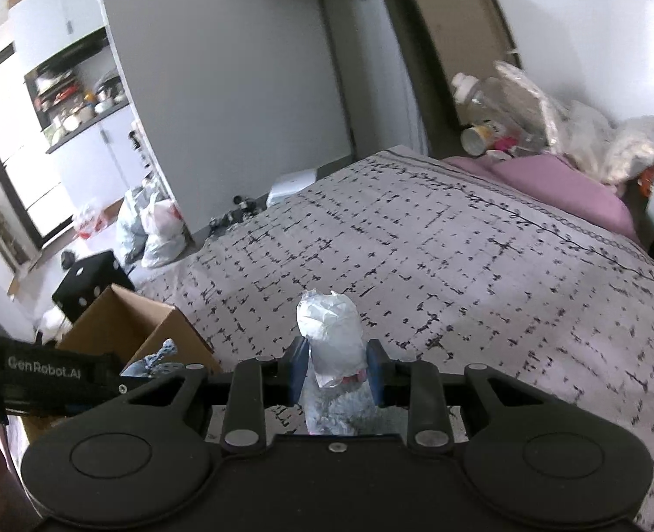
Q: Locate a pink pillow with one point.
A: (546,180)
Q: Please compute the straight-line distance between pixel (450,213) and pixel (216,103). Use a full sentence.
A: The distance separating pixel (450,213) and pixel (216,103) is roughly 110.4 cm.
